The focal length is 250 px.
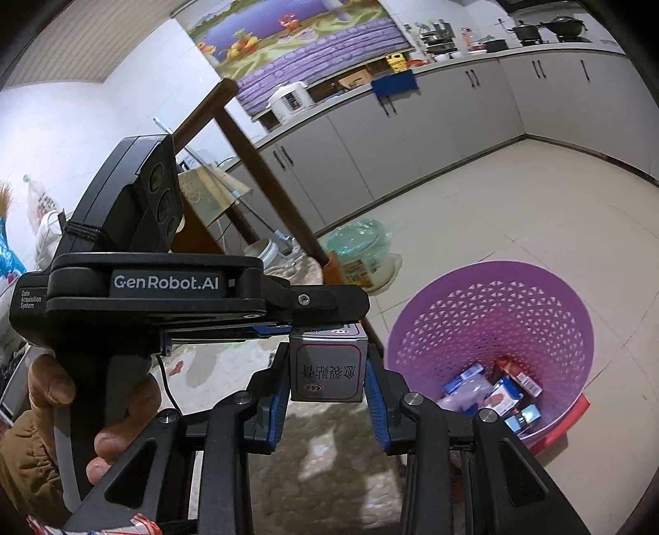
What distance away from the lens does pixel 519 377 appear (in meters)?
0.267

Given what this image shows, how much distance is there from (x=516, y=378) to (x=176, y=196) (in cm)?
43.7

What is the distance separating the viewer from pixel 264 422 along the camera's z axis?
7.3 cm

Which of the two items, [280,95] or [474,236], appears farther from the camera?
[280,95]

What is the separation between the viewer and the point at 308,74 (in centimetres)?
150.1

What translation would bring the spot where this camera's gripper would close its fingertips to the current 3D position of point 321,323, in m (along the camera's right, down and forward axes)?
(-0.002, -0.018, -0.010)

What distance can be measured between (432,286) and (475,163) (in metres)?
1.711

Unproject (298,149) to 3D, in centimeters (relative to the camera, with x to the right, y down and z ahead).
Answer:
(-15.8, -82.1, 138.5)

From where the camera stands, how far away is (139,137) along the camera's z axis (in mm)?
85

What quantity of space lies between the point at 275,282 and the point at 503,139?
2.193 metres

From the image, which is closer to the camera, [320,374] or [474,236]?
[320,374]

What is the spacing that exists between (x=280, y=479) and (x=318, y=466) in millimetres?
39

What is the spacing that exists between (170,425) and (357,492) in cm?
14.6

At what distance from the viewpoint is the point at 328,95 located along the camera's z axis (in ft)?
5.297

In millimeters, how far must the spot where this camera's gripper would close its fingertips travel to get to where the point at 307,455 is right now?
115

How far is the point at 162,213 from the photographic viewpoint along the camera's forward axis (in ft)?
0.381

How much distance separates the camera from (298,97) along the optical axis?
1.310 meters

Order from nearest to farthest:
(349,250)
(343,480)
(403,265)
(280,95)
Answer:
(343,480) < (349,250) < (403,265) < (280,95)

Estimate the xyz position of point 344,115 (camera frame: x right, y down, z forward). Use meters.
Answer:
(0.120, -1.022, 1.284)

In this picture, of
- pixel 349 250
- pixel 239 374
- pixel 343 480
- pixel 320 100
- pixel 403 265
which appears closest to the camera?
pixel 343 480

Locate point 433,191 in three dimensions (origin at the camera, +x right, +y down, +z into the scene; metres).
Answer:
(0.681, -0.584, 1.409)

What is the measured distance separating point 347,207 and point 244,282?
1647mm

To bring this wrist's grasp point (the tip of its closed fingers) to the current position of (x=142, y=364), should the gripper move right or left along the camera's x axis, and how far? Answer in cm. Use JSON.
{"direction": "left", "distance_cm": 8.0}

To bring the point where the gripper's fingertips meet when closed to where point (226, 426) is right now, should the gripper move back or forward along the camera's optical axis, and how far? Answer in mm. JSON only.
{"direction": "back", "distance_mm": 63}

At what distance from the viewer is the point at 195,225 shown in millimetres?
400

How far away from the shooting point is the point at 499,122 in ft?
4.181

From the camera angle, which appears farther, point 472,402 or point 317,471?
point 472,402
